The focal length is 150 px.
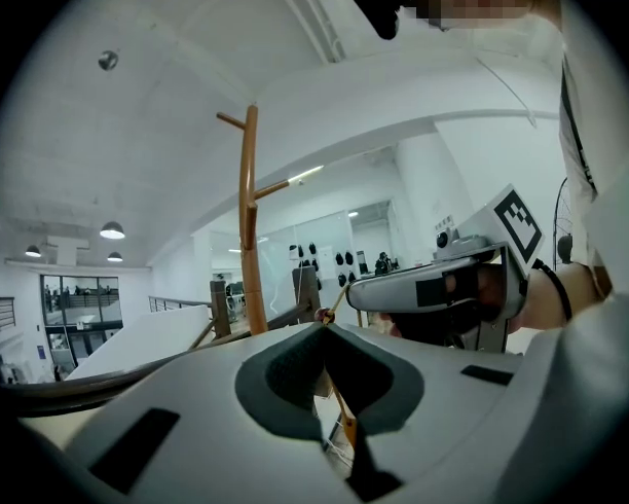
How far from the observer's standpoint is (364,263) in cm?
485.2

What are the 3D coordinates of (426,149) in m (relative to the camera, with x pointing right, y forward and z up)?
(1.061, 1.108, 0.980)

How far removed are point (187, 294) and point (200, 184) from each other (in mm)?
2217

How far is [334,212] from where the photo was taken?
3.143m

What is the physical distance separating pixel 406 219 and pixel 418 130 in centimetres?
189.2

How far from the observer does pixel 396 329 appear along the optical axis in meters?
0.139

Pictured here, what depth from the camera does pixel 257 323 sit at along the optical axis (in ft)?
0.847

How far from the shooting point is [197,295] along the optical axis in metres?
2.479

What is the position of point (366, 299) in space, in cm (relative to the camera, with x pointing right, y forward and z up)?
(4.3, 12.1, -4.0)

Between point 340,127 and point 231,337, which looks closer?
point 231,337

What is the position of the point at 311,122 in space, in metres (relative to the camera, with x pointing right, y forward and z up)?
(-0.035, 1.152, 1.165)

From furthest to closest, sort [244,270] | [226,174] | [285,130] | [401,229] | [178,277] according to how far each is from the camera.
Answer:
[178,277] > [401,229] > [226,174] > [285,130] > [244,270]

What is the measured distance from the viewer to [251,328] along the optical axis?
0.259 meters

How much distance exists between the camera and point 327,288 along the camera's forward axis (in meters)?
3.175

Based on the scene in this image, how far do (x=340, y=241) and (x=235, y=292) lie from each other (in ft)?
11.783

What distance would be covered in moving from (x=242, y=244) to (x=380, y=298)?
25.0 cm

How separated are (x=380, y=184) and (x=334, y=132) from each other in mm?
2083

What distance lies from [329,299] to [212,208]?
263.7 cm

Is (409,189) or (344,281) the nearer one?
(409,189)

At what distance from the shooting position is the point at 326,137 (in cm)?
108.2

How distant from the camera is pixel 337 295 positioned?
10.102 feet

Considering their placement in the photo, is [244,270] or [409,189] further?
[409,189]

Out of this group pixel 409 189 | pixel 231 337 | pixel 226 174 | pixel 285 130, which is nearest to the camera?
pixel 231 337
